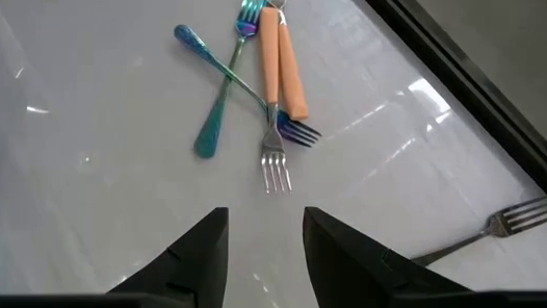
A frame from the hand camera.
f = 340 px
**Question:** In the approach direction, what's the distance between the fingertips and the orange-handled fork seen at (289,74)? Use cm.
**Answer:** 25.0 centimetres

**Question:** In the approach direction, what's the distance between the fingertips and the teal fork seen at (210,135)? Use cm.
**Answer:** 20.8 centimetres

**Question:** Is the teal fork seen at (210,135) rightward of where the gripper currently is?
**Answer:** nope

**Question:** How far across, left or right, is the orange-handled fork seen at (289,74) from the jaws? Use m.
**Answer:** right by 0.035 metres

